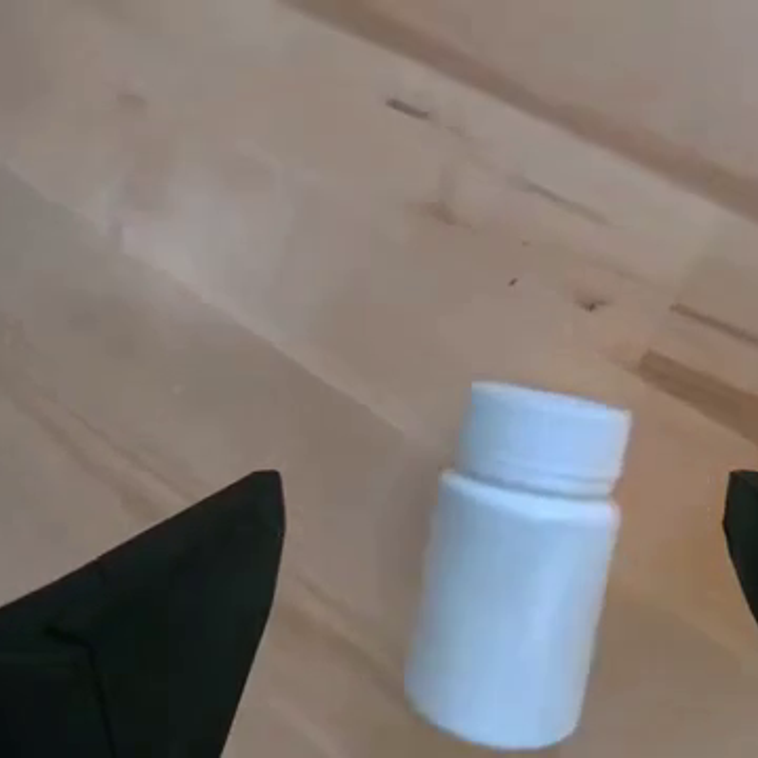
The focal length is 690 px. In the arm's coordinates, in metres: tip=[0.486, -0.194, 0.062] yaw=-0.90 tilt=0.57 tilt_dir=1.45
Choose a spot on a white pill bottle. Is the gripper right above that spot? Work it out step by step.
White pill bottle: pixel (525, 514)
Going straight down, the gripper lands at: (560, 479)
Error right in the picture ≈ -0.006 m
Error up in the picture ≈ -0.006 m
Picture right, in the arm's axes = (cos(yaw), sin(yaw)) = (cos(-0.90), sin(-0.90)) = (0.622, -0.783)
Picture up, in the arm's axes = (-sin(yaw), cos(yaw)) = (0.783, 0.622)
Move = error right · picture right + error up · picture up = -0.006 · (0.622, -0.783) + (-0.006) · (0.783, 0.622) = (-0.008, 0.001) m
Target = tip + move = (0.486, -0.194) + (-0.008, 0.001) = (0.478, -0.193) m
Length of the move = √((-0.008)² + 0.001²) = 0.008 m
Lined up (within 0.02 m)? 0.008 < 0.02, so yes
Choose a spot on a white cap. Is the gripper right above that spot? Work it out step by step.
White cap: pixel (544, 439)
Going straight down, the gripper lands at: (560, 479)
Error right in the picture ≈ -0.003 m
Error up in the picture ≈ 0.007 m
Picture right, in the arm's axes = (cos(yaw), sin(yaw)) = (cos(-0.90), sin(-0.90)) = (0.622, -0.783)
Picture up, in the arm's axes = (-sin(yaw), cos(yaw)) = (0.783, 0.622)
Move = error right · picture right + error up · picture up = -0.003 · (0.622, -0.783) + 0.007 · (0.783, 0.622) = (0.004, 0.007) m
Target = tip + move = (0.486, -0.194) + (0.004, 0.007) = (0.490, -0.187) m
Length of the move = √(0.004² + 0.007²) = 0.008 m
Lined up (within 0.02 m)? 0.008 < 0.02, so yes
